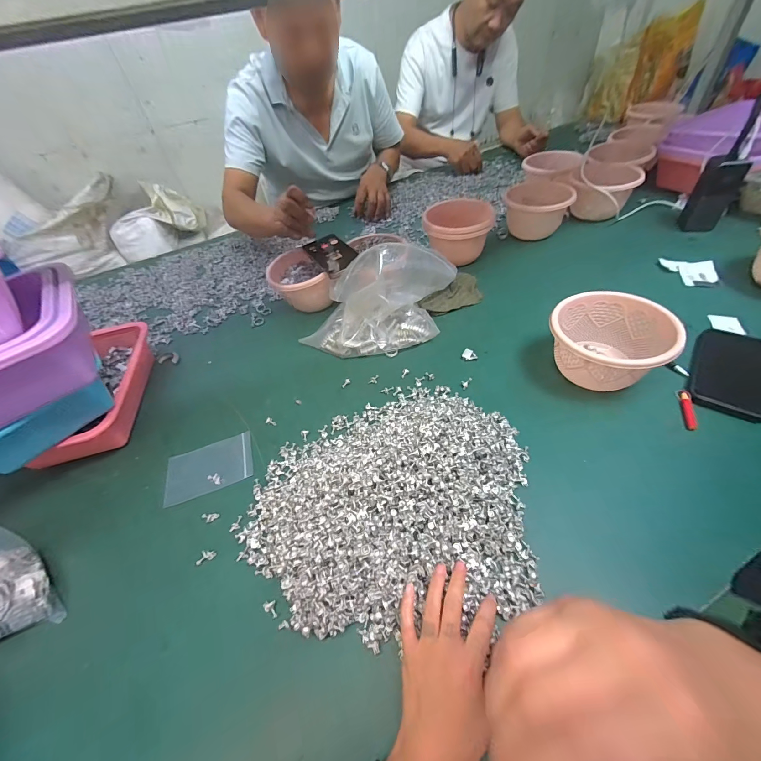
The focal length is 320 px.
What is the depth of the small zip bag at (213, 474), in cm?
46.9
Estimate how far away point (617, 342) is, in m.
0.408
